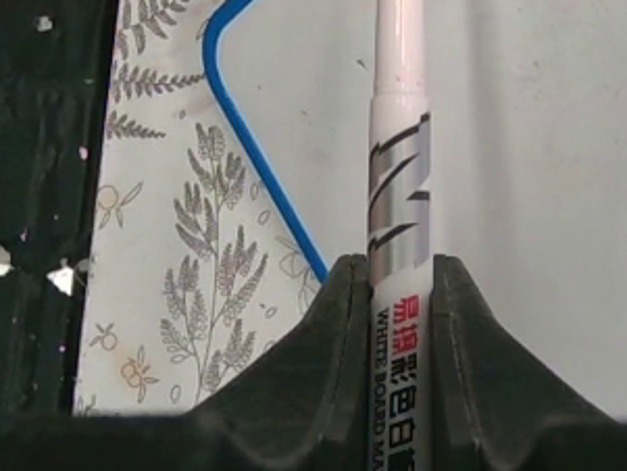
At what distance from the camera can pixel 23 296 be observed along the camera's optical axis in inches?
12.45

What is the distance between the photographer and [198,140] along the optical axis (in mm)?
308

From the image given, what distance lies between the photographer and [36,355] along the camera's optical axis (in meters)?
0.315

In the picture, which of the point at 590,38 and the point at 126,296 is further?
the point at 126,296

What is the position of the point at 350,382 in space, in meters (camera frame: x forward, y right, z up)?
(0.088, 0.004, -0.015)

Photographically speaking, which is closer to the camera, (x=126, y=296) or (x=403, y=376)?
(x=403, y=376)

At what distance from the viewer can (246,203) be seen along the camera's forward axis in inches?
12.04

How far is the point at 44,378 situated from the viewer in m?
0.314

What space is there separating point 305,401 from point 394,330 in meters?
0.033

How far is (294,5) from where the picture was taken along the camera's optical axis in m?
0.241

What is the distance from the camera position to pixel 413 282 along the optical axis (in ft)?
0.394

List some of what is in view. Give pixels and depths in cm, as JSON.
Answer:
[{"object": "white marker", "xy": [403, 121], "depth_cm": 12.5}]

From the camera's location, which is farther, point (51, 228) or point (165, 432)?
point (51, 228)

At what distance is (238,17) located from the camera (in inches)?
10.27

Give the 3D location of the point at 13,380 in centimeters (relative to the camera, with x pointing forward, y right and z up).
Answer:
(31.6, -10.8, -5.2)

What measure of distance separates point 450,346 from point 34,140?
0.256m

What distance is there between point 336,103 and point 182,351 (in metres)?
0.116

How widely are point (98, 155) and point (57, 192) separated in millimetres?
21
